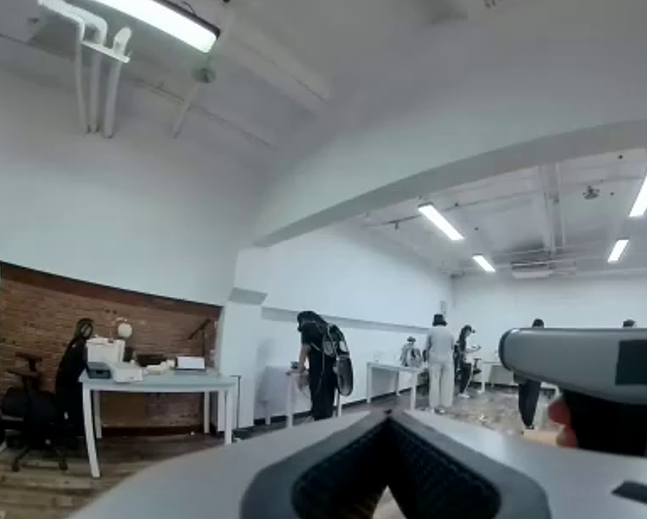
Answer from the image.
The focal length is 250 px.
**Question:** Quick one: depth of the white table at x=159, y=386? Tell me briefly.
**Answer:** Approximately 1.71 m.

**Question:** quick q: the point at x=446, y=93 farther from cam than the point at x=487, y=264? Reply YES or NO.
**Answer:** NO

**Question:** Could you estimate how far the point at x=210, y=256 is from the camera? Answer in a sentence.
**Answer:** The point at x=210, y=256 sits about 2.72 m away.

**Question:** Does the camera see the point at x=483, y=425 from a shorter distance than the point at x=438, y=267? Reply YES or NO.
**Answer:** YES

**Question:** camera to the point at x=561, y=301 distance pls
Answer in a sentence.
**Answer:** I'd estimate 4.07 m.

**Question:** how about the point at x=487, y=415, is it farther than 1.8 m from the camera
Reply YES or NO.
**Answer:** YES

